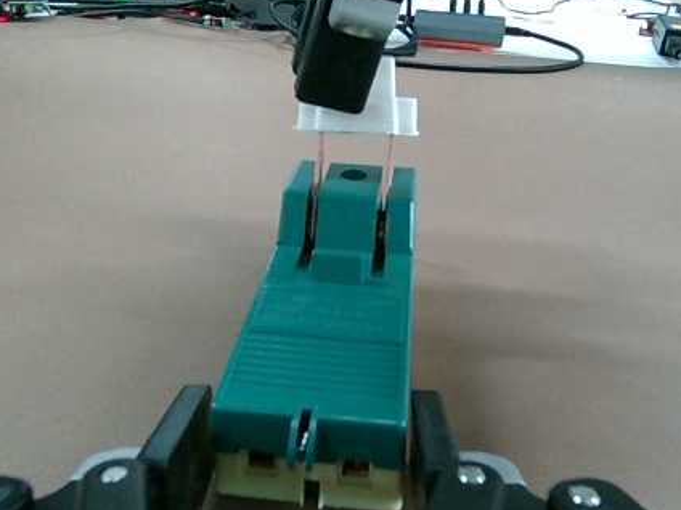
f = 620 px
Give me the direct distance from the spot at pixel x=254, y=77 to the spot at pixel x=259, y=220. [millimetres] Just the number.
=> 232
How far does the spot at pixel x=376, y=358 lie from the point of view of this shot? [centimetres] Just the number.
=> 15.4
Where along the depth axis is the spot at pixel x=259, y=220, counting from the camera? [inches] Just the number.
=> 10.9
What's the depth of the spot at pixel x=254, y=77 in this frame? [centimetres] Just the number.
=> 47.2
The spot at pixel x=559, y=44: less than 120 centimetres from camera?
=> Yep
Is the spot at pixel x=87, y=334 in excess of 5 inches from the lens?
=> Yep
